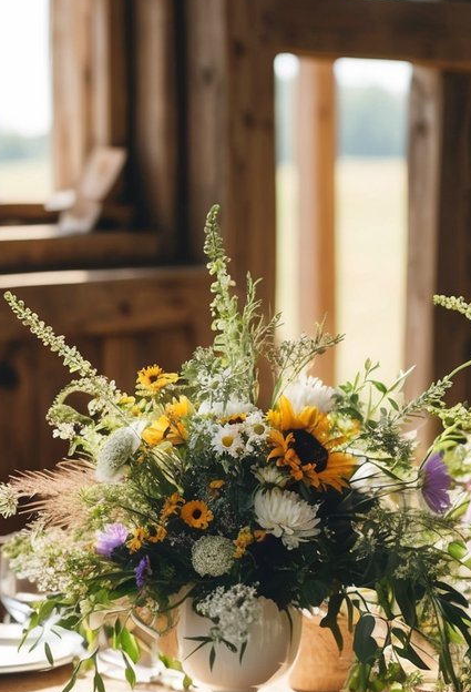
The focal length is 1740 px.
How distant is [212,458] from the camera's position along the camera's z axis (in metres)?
1.82

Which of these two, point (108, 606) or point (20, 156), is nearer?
point (108, 606)

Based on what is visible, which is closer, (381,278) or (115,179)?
(115,179)

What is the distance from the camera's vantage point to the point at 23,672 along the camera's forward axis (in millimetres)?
2203

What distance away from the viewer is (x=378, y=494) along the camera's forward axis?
1863 millimetres

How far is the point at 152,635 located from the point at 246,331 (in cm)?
36

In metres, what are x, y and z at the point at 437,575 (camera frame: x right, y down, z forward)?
(0.21, 0.24, 1.81)

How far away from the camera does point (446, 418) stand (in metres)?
2.04

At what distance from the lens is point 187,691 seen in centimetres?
213

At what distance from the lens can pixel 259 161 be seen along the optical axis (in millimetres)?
3641

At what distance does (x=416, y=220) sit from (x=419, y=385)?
38 cm

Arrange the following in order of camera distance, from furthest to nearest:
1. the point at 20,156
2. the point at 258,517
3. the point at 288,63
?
the point at 288,63, the point at 20,156, the point at 258,517

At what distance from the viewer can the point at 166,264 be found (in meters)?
3.66

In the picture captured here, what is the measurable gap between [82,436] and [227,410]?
0.19 m

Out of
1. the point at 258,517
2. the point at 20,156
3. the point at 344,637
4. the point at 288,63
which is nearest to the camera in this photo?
the point at 258,517

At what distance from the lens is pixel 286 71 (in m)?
4.48

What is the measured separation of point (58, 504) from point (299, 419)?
299 millimetres

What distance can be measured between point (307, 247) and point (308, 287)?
10 centimetres

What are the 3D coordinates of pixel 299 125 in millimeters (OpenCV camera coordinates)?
(154, -526, 4212)

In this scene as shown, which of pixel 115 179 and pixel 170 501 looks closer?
pixel 170 501

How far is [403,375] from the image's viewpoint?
196cm

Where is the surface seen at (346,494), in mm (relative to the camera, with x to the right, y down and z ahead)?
(117, 156, 1836)

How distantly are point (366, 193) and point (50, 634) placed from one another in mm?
2657
